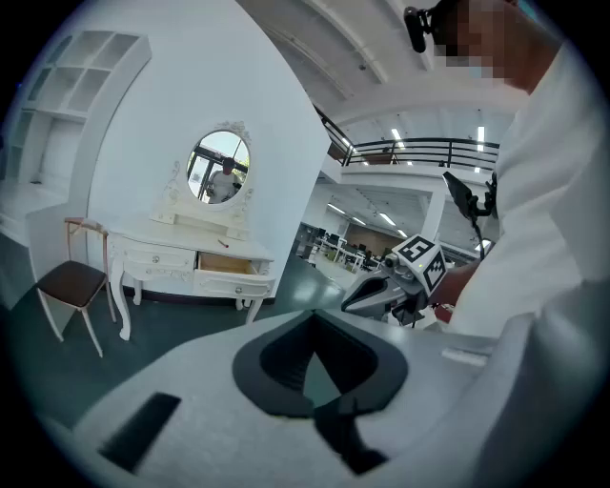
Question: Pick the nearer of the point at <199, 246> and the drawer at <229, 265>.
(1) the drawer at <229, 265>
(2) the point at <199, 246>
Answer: 2

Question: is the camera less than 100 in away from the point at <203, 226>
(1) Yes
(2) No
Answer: 1

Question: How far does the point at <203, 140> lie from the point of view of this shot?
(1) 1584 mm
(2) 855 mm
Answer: 2

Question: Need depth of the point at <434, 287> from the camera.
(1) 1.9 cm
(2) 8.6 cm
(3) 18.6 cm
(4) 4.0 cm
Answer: 3

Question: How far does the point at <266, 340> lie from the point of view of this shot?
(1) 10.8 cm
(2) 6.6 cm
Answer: 2

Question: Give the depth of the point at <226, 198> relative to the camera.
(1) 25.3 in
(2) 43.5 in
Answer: 2

